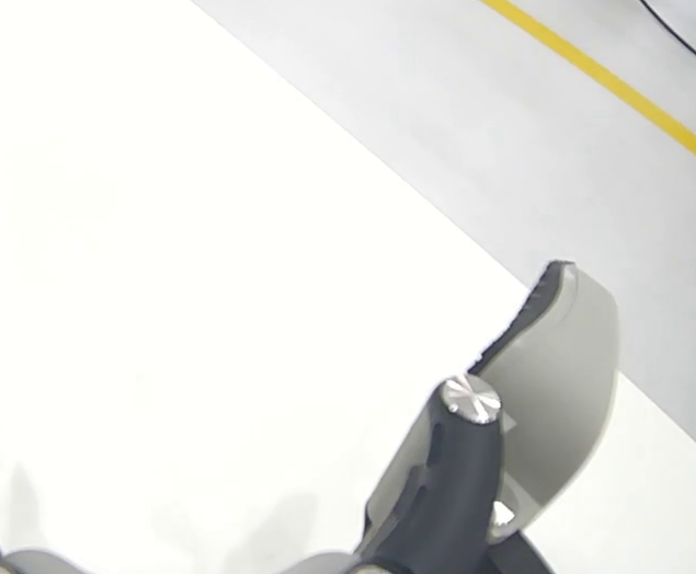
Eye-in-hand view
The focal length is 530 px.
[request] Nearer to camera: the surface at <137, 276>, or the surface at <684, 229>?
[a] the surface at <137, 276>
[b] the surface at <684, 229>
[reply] a
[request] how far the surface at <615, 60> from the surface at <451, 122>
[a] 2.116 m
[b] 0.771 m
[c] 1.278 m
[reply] b
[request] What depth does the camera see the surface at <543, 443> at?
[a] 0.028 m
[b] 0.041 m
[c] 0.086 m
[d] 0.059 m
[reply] c
